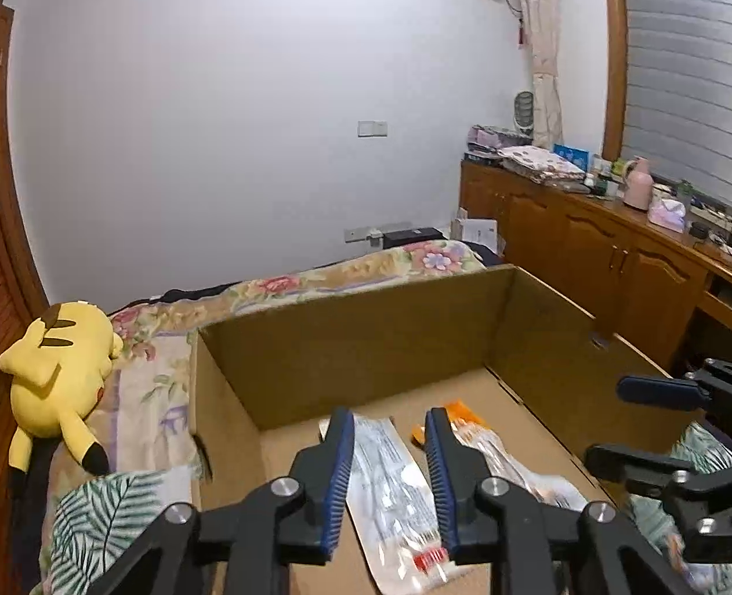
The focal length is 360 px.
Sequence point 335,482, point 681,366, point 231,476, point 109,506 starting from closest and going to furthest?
point 335,482
point 231,476
point 109,506
point 681,366

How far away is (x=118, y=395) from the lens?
2.197ft

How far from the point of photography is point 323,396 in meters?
0.318

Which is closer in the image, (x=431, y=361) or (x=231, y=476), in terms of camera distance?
(x=231, y=476)

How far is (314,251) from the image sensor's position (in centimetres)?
203.0

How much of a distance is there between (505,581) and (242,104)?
6.099 ft

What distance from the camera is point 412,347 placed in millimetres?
332

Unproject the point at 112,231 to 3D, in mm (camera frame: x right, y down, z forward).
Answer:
(-1313, -368, 1479)

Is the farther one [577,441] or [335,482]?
[577,441]

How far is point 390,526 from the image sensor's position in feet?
0.713

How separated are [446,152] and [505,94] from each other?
2.008ft

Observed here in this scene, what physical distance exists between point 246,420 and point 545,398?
0.939ft

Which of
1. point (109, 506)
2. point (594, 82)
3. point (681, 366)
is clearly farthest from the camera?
point (594, 82)

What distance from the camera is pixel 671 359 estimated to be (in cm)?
100.7

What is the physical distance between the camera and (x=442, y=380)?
36.9cm

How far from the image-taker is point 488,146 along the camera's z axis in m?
1.844

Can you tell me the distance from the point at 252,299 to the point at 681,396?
1075mm

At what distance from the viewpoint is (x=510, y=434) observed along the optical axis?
0.304 m

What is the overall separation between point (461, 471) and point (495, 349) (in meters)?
0.319

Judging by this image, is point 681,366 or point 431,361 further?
point 681,366

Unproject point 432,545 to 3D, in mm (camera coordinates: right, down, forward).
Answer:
(44, 174, 203)

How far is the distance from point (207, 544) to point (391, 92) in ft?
6.731

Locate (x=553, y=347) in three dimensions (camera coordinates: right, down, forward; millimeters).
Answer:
(178, 45, 304)
